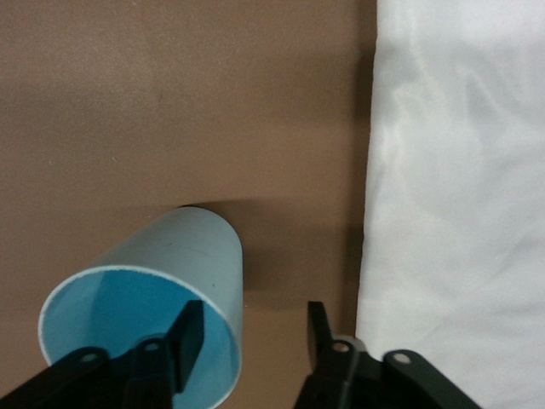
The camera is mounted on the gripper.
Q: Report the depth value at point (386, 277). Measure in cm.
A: 18.8 centimeters
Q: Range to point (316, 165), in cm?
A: 17.6 centimeters
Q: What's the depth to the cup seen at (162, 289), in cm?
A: 19.1 centimeters
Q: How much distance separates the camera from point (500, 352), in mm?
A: 206 millimeters
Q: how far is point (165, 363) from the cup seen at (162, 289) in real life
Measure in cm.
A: 9.1 centimeters
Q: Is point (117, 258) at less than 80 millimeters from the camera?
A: no
